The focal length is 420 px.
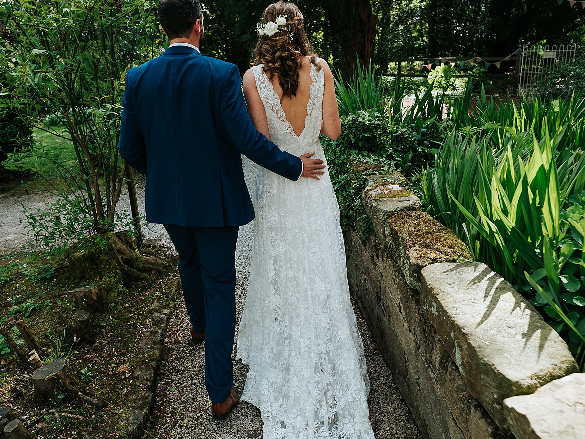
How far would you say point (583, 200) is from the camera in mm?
1848

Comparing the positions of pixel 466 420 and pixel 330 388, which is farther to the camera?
pixel 330 388

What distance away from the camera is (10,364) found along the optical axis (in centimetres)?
228

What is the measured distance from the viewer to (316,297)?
218 centimetres

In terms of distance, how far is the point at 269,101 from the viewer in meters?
2.10

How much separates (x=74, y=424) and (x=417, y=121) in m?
3.25

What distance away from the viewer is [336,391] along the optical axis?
6.91 ft

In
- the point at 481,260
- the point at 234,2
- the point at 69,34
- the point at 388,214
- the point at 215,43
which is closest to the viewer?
the point at 481,260

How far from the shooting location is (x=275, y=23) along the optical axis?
6.51 ft

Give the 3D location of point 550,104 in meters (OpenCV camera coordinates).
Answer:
(1.96, -0.87, 3.31)

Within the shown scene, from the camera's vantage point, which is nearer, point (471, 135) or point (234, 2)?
point (471, 135)

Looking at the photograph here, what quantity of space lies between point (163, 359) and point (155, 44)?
7.38 feet

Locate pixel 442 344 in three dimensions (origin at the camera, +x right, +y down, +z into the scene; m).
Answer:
(0.57, 0.48, 1.65)

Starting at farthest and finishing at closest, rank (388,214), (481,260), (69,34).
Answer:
(69,34) → (388,214) → (481,260)

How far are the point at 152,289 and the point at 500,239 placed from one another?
8.44 ft

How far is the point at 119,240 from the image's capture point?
3.41 meters

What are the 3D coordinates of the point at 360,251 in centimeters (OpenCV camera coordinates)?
(47, 22, 297)

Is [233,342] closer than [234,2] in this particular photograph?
Yes

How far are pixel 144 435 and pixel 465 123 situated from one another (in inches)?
126

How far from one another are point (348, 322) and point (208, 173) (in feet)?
3.44

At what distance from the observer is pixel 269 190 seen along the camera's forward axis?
89.1 inches

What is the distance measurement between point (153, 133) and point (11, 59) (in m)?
1.44

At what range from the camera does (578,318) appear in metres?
1.48
